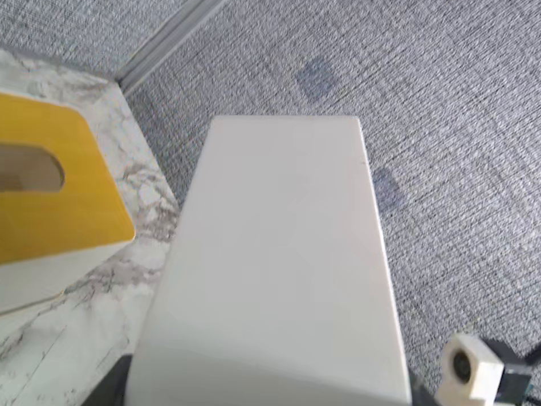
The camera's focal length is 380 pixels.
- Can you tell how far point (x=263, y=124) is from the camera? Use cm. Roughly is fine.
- ~14cm
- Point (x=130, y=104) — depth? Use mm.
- ~862mm
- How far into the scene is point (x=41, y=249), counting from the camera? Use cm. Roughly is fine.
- ~23cm
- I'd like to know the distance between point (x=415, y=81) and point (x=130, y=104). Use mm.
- ~615mm
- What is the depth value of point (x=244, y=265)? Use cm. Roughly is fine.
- ~9cm
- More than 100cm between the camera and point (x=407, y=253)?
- no
